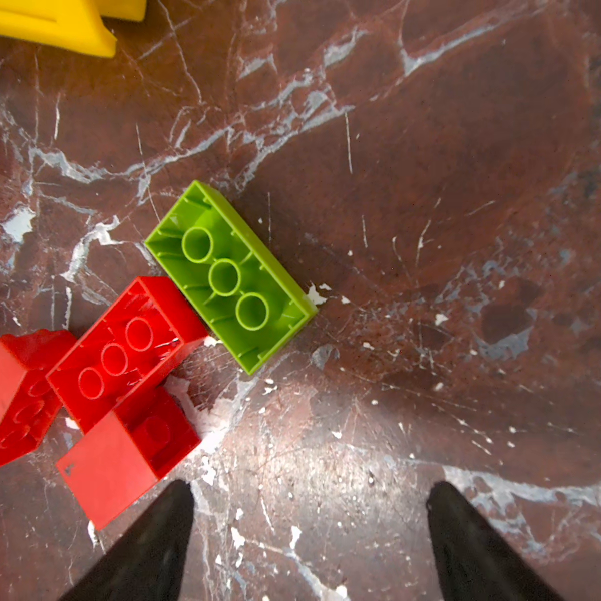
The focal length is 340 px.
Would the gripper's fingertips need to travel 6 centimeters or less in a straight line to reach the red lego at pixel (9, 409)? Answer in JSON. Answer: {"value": false}
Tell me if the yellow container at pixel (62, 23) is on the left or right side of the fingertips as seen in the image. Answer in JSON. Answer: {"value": "left"}
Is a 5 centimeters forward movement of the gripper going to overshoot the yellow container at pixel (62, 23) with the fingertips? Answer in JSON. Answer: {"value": false}
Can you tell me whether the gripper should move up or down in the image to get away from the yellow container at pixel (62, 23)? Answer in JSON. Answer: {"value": "down"}
